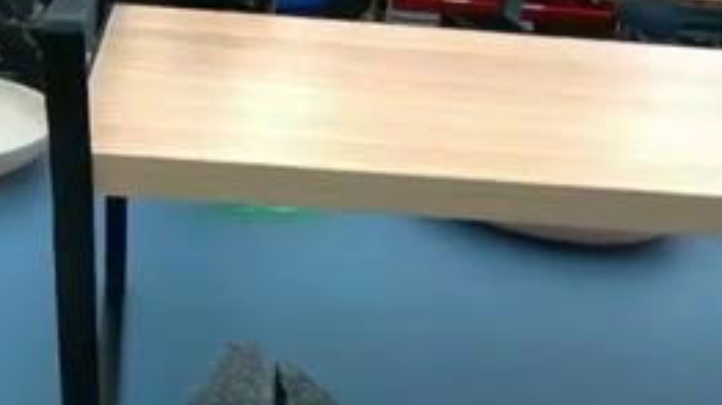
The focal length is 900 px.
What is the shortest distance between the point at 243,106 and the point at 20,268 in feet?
0.754

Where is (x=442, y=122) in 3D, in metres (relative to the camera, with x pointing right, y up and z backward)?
(0.023, 0.024, -0.286)

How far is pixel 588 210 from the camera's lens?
24.9 centimetres

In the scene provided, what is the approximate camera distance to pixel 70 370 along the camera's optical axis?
9.49 inches

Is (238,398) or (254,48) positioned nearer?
(238,398)

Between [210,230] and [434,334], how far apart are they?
152mm

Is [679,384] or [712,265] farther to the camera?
[712,265]

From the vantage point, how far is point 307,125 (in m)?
0.264

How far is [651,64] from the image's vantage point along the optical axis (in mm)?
413

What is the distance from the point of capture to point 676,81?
0.389 meters

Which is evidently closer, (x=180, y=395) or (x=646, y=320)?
(x=180, y=395)

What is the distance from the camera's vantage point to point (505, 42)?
423 millimetres

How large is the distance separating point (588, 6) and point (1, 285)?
3.040 m

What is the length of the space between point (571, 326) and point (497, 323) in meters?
0.040

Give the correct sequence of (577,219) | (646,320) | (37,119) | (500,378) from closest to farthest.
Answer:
(577,219), (500,378), (646,320), (37,119)

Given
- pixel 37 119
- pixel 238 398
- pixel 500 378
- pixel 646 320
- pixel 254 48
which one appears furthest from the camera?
pixel 37 119

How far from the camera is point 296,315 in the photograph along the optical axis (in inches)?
17.88

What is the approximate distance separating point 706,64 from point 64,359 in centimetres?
31.1

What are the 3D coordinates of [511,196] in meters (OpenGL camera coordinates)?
(0.037, 0.001, -0.244)

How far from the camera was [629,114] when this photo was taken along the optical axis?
12.87 inches

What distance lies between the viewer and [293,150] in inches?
9.58

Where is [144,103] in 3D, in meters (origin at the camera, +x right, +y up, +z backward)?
(-0.065, 0.030, -0.263)

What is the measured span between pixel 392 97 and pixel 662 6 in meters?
3.220
